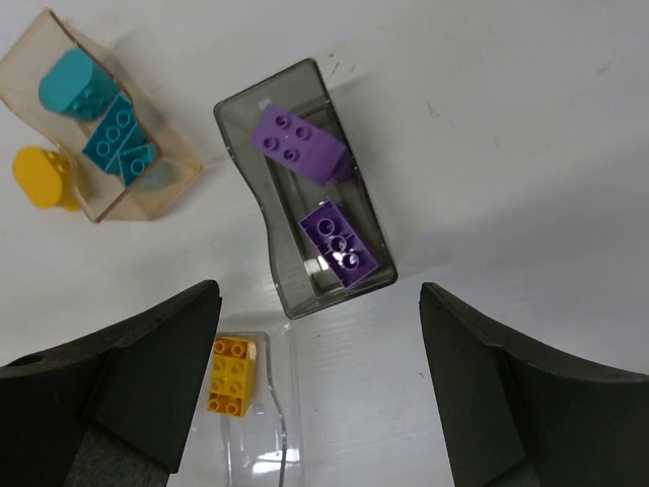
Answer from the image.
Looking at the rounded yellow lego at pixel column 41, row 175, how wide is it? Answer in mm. 50 mm
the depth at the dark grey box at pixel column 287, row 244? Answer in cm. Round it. 31 cm
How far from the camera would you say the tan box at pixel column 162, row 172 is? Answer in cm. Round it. 33 cm
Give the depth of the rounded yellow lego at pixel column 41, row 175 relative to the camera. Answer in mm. 351 mm
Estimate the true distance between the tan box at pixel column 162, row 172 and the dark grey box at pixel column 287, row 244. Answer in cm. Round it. 12 cm
